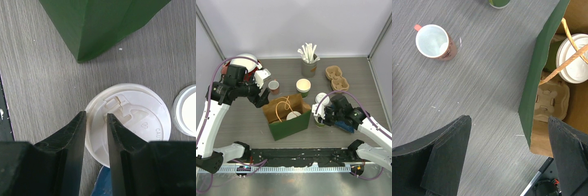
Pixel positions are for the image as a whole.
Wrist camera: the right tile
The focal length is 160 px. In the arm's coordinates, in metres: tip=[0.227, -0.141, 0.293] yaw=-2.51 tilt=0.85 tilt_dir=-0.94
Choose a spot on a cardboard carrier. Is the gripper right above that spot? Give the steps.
Cardboard carrier: pixel (551, 100)
Spot straight below the gripper: (510, 102)
Error right in the picture ≈ 0.105 m
Error up in the picture ≈ 0.008 m
Picture right, in the arm's axes = (cos(yaw), sin(yaw)) = (cos(-2.51), sin(-2.51)) = (-0.807, -0.590)
Picture up, in the arm's axes = (-sin(yaw), cos(yaw)) = (0.590, -0.807)
Move = error right * picture right + error up * picture up = 0.105 * (-0.807, -0.590) + 0.008 * (0.590, -0.807) = (-0.080, -0.068) m
New position = tip + move = (0.227, -0.141) + (-0.080, -0.068) = (0.147, -0.209) m
Distance to move = sqrt((-0.080)^2 + (-0.068)^2) = 0.105 m
Lined up (within 0.02 m)? 0.105 >= 0.02, so no
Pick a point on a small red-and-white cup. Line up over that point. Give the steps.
Small red-and-white cup: pixel (434, 42)
Spot straight below the gripper: (510, 102)
Error right in the picture ≈ -0.181 m
Error up in the picture ≈ 0.147 m
Picture right, in the arm's axes = (cos(yaw), sin(yaw)) = (cos(-2.51), sin(-2.51)) = (-0.807, -0.590)
Picture up, in the arm's axes = (-sin(yaw), cos(yaw)) = (0.590, -0.807)
Move = error right * picture right + error up * picture up = -0.181 * (-0.807, -0.590) + 0.147 * (0.590, -0.807) = (0.233, -0.012) m
New position = tip + move = (0.227, -0.141) + (0.233, -0.012) = (0.460, -0.153) m
Distance to move = sqrt(0.233^2 + (-0.012)^2) = 0.233 m
Lined up before the move (within 0.02 m)? 0.233 >= 0.02, so no
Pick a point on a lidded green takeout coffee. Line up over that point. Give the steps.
Lidded green takeout coffee: pixel (580, 70)
Spot straight below the gripper: (510, 102)
Error right in the picture ≈ 0.129 m
Error up in the picture ≈ 0.066 m
Picture right, in the arm's axes = (cos(yaw), sin(yaw)) = (cos(-2.51), sin(-2.51)) = (-0.807, -0.590)
Picture up, in the arm's axes = (-sin(yaw), cos(yaw)) = (0.590, -0.807)
Move = error right * picture right + error up * picture up = 0.129 * (-0.807, -0.590) + 0.066 * (0.590, -0.807) = (-0.065, -0.129) m
New position = tip + move = (0.227, -0.141) + (-0.065, -0.129) = (0.162, -0.270) m
Distance to move = sqrt((-0.065)^2 + (-0.129)^2) = 0.144 m
Lined up before the move (within 0.02 m)? 0.144 >= 0.02, so no
